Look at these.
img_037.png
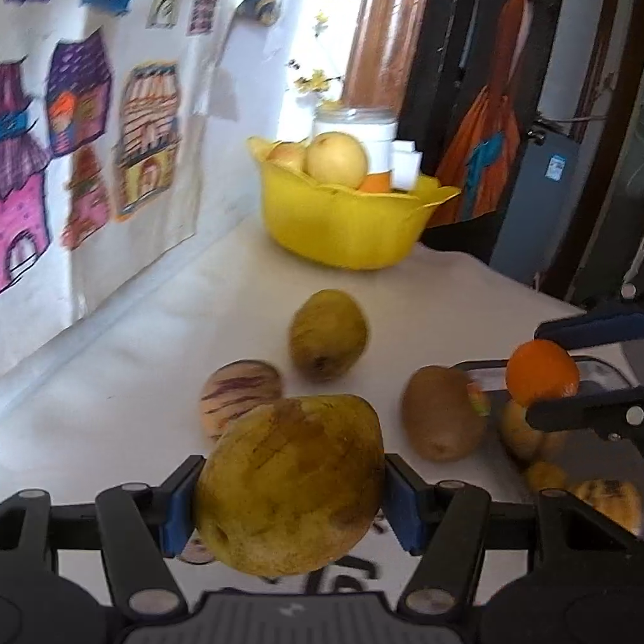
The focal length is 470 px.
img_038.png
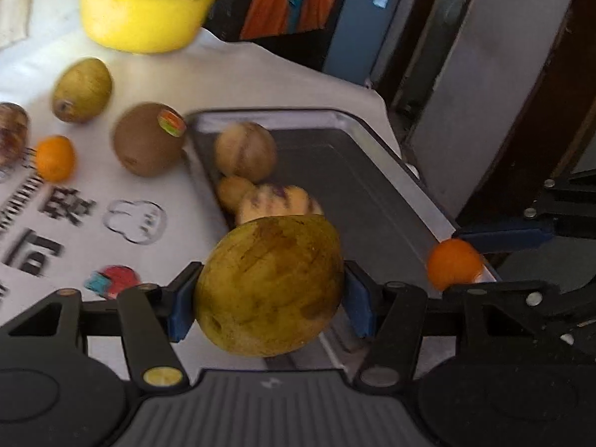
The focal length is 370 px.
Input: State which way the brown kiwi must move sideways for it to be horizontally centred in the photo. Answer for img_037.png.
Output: left
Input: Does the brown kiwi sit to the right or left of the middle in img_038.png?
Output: left
